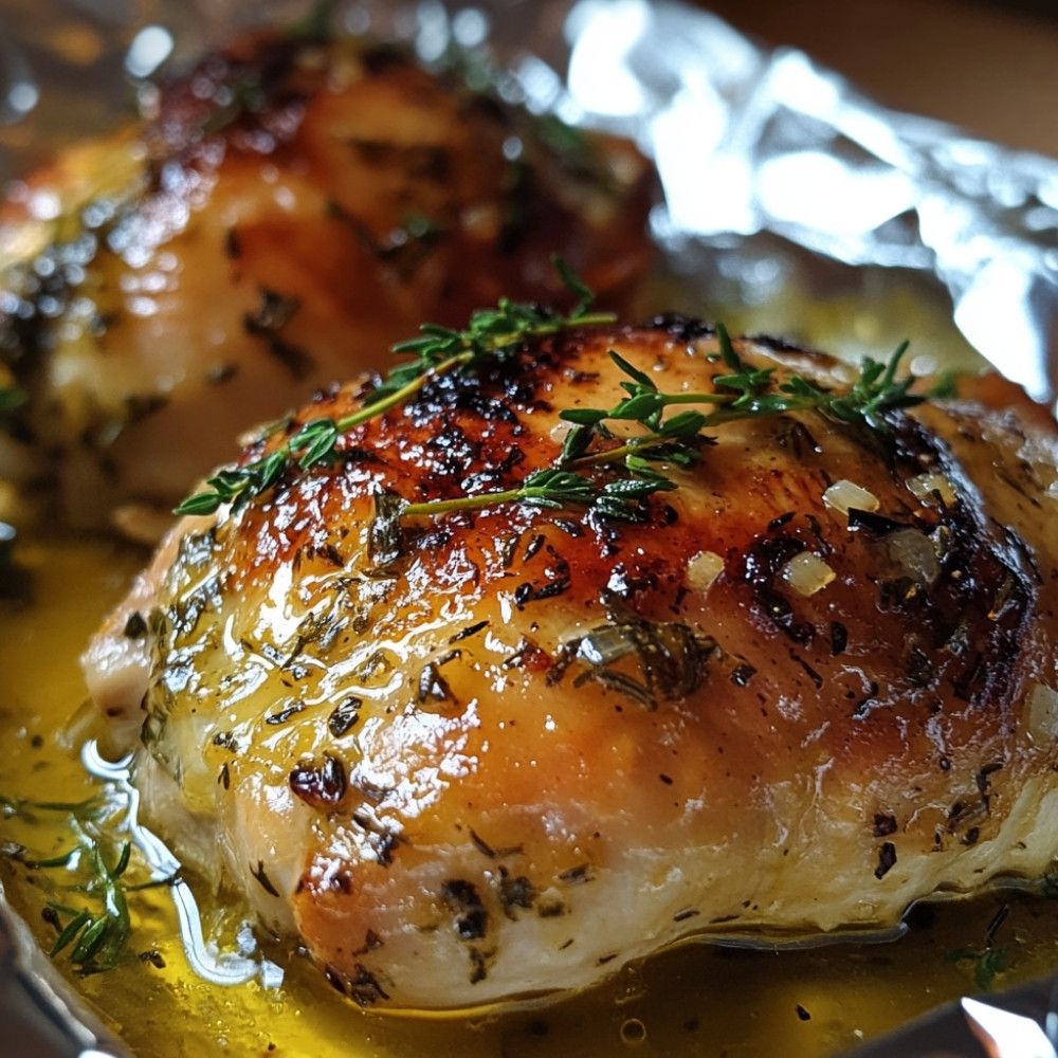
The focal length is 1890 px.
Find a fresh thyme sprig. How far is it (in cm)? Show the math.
Position in the image: (681, 430)
Opposite edges: (402, 510), (948, 379)
Span in the image = sqrt((948 - 402)^2 + (510 - 379)^2) = 561 px
True span: about 6.2 cm
Depth = focal length * true span / span in the image = 1890 * 6.2 / 561 = 20.9 cm
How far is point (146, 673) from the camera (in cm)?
22.1
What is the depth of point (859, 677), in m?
0.20
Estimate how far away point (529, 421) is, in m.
0.22
